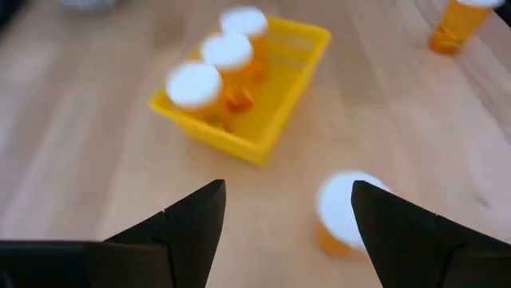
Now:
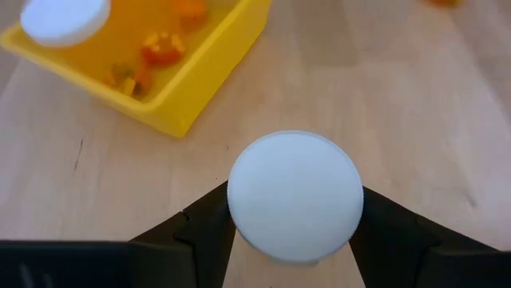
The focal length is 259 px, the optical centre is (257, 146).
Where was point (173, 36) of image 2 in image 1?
[245, 90]
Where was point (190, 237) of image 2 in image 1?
on the gripper
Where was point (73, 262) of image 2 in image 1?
on the gripper
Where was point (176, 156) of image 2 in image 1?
[260, 178]
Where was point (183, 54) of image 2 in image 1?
[254, 103]
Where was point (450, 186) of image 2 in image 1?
[467, 193]
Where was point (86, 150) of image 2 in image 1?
[194, 177]
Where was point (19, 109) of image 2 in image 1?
[140, 148]
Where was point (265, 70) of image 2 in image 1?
[316, 112]
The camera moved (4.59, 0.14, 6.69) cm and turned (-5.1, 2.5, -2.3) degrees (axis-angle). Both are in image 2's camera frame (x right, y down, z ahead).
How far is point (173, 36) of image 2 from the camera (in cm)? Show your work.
Match in image 1: (245, 90)
Lens distortion: small
Corrected for the turn = (245, 90) rotated by (5.1, -2.5, 2.3) degrees = (236, 64)
Shift in x = 236 - 173 = 63 px
Pixels from centre = 236 - 257 = -21 px
Depth = (focal length * move right - pixels from centre * move ahead) / shift = (259 * 4.59 - (-21) * 6.69) / 63 = (1188.81 - (-140.49)) / 63 = 1329.3 / 63 = 21.1 cm
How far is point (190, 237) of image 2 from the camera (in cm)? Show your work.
Match in image 1: it moves with the camera, so can't triangulate
Depth ≈ 6.0 cm
